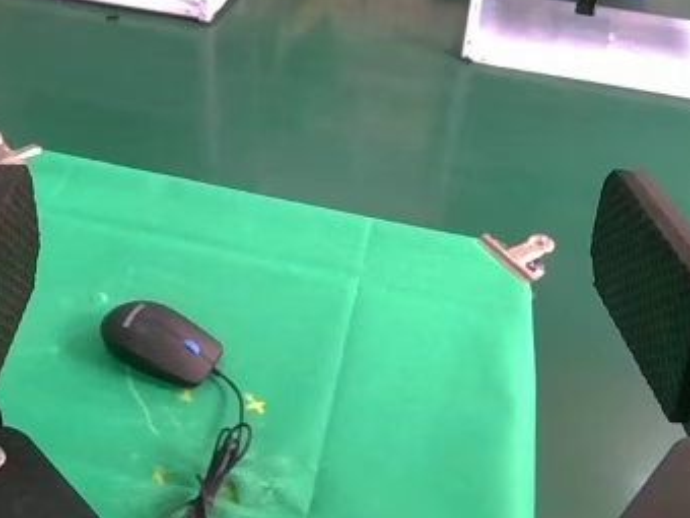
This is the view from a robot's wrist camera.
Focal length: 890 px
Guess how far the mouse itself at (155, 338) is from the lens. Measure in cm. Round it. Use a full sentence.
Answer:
The distance between the lens and the mouse itself at (155, 338) is 73 centimetres.
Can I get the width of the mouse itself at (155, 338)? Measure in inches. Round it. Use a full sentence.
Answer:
The width of the mouse itself at (155, 338) is 2 inches.
